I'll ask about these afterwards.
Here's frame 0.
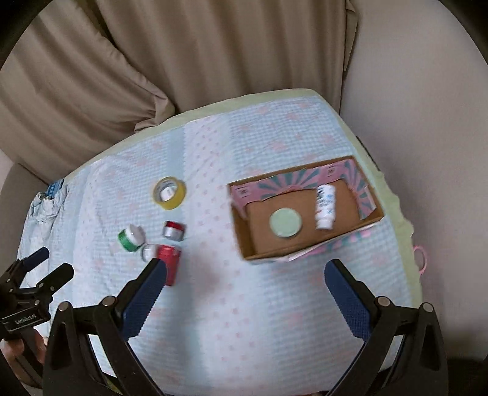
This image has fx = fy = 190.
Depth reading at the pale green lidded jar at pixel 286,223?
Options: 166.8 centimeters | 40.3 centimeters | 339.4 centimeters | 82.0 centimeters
40.3 centimeters

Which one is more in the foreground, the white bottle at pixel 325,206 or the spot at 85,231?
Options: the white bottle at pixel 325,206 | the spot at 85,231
the white bottle at pixel 325,206

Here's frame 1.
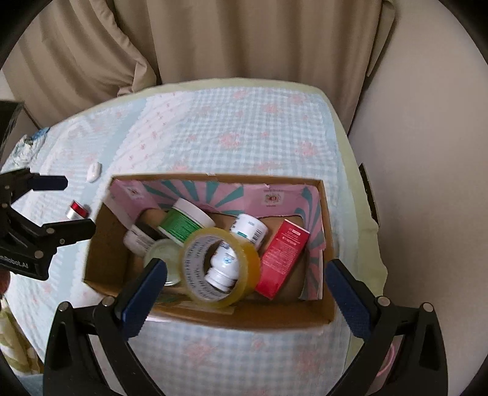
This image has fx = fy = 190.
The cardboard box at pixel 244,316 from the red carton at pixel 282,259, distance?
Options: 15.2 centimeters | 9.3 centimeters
9.3 centimeters

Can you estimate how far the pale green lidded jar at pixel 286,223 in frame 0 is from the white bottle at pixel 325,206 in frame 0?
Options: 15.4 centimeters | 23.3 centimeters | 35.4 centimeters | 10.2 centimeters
10.2 centimeters

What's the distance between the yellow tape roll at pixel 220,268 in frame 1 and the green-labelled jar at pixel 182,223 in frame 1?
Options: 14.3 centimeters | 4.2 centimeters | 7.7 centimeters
7.7 centimeters

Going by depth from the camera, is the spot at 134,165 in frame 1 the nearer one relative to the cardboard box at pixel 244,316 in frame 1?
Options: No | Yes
No

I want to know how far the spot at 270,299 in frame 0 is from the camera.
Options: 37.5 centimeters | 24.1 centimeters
37.5 centimeters

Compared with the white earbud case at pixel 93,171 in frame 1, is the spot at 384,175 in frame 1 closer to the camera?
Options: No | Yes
No

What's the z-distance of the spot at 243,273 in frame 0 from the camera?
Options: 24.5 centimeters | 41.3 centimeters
41.3 centimeters

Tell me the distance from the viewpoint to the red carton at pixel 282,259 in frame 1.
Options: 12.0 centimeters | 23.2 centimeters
23.2 centimeters

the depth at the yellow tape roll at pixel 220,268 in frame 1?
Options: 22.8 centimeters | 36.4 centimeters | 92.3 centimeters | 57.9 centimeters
22.8 centimeters

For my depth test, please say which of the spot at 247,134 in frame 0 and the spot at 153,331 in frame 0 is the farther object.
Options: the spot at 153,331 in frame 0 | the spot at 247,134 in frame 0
the spot at 247,134 in frame 0

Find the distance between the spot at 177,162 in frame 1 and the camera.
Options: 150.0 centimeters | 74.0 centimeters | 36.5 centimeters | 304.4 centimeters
36.5 centimeters

